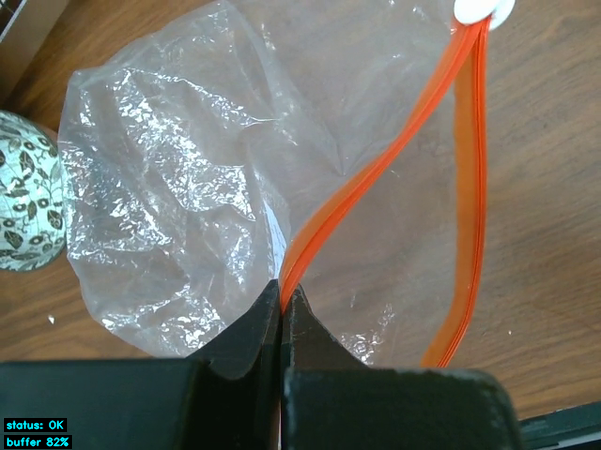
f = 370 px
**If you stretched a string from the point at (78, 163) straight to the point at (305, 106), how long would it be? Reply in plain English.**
The point at (305, 106) lies at a distance from the point at (78, 163) of about 18.5 centimetres.

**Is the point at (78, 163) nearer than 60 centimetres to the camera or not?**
Yes

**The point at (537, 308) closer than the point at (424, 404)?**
No

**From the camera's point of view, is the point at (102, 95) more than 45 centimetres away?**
No

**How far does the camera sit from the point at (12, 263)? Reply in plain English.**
In this image, the depth of the point at (12, 263) is roughly 27.4 centimetres.

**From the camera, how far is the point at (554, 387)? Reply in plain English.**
The point at (554, 387) sits 26.4 centimetres from the camera.

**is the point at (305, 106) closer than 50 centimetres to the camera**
Yes

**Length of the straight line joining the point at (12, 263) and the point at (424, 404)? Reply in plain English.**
The vector from the point at (12, 263) to the point at (424, 404) has a length of 33.6 centimetres.

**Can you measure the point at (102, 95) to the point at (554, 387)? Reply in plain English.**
The real-world distance between the point at (102, 95) and the point at (554, 387) is approximately 40.2 centimetres.

